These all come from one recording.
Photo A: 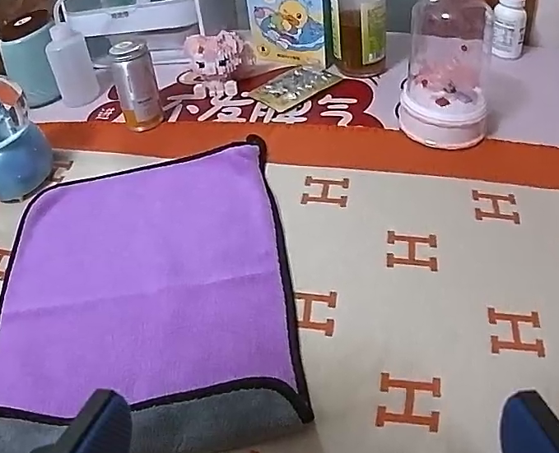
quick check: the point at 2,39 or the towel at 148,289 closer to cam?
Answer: It's the towel at 148,289.
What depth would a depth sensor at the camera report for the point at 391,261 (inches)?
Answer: 17.5 inches or so.
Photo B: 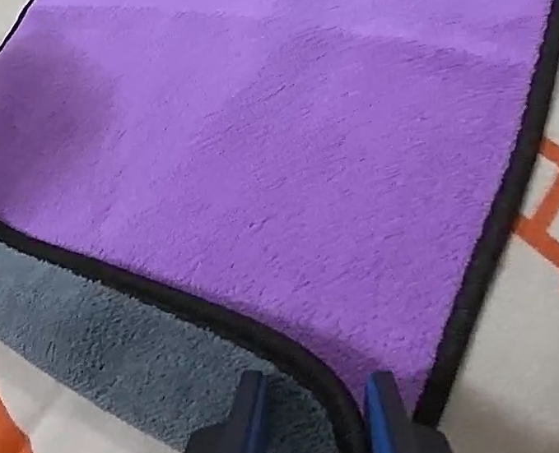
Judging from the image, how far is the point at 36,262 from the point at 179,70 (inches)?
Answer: About 3.8 inches.
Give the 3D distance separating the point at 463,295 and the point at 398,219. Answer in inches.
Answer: 1.2 inches or so.
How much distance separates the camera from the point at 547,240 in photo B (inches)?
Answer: Looks like 5.4 inches.
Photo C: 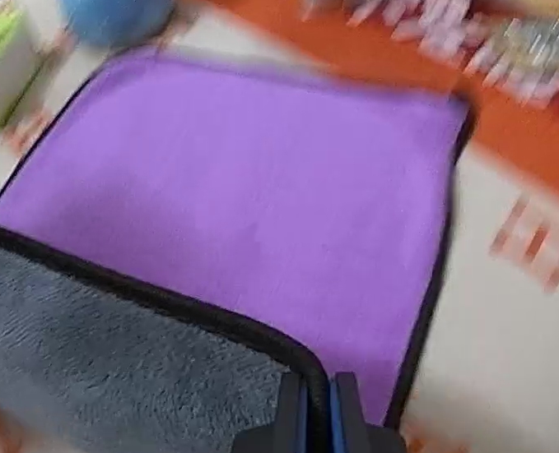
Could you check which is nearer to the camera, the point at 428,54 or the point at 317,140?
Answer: Closer: the point at 317,140
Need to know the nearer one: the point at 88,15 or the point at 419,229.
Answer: The point at 419,229 is closer.
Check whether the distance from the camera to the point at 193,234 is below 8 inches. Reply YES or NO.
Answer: NO
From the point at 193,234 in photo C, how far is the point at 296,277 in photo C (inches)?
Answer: Roughly 2.6 inches.
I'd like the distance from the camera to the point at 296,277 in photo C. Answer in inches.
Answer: Estimated at 10.4 inches.
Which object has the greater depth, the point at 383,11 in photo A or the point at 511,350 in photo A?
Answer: The point at 383,11 in photo A, by depth.
